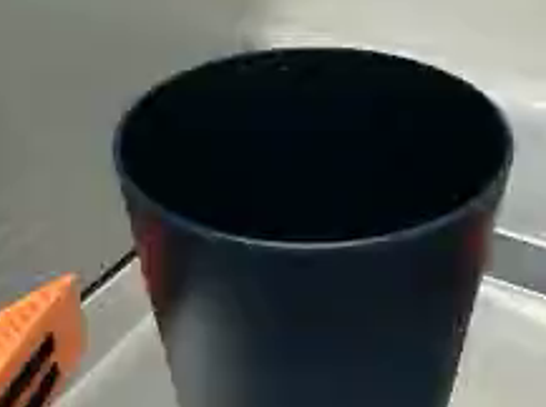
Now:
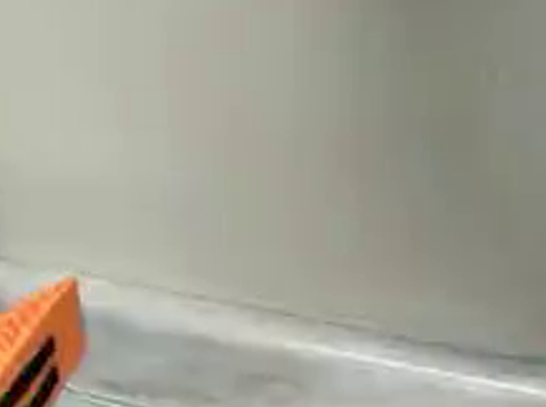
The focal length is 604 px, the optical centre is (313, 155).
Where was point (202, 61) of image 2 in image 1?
out of view
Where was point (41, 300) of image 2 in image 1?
moved
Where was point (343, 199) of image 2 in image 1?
out of view
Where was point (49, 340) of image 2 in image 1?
on the gripper
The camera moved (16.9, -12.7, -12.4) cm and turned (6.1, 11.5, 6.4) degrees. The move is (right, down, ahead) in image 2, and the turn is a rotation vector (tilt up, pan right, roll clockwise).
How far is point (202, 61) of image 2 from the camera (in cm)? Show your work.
Same point in image 1: out of view, so can't triangulate
Depth by eye ≈ 39.2 cm
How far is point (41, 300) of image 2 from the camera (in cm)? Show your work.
Same point in image 1: it moved, so can't triangulate
Depth by eye ≈ 16.1 cm
